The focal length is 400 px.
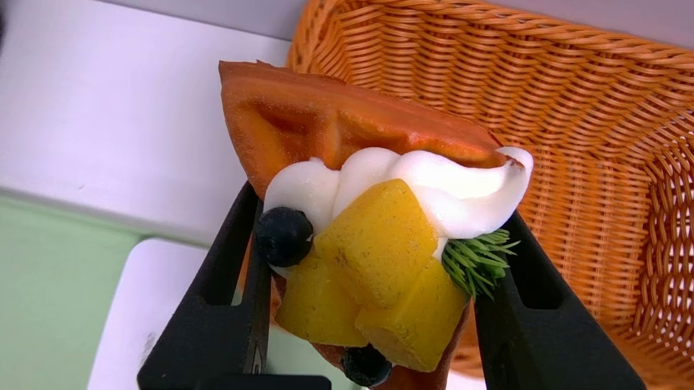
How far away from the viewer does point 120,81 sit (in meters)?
0.305

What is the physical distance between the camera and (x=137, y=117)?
300mm

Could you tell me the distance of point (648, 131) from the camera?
273 millimetres

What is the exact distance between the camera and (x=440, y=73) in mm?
265

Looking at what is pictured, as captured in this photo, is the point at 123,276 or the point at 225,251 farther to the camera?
the point at 123,276

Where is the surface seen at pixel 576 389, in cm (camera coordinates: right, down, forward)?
(3.8, 3.2, 6.8)

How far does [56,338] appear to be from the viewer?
0.846 feet

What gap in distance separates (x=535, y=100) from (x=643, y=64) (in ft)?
0.190

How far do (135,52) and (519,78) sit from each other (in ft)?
0.931

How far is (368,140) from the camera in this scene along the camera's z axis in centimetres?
9.7

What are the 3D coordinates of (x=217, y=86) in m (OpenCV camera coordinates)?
(-0.101, -0.085, 0.310)

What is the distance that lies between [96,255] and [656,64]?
14.56 inches

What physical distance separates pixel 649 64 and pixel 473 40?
0.098 meters

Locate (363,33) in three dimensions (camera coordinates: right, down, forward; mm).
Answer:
(10, -97, 244)

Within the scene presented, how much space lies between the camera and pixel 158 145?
296 mm

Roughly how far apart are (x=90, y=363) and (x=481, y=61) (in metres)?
0.318

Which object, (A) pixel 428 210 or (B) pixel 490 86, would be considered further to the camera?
(B) pixel 490 86

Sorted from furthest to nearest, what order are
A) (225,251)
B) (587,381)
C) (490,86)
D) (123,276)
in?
(490,86) > (123,276) > (225,251) > (587,381)

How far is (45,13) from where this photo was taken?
31.3 centimetres

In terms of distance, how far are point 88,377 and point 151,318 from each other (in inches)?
2.83

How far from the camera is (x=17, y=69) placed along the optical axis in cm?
30.1

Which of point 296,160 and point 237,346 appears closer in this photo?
point 237,346

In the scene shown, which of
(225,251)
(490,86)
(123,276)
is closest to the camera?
(225,251)
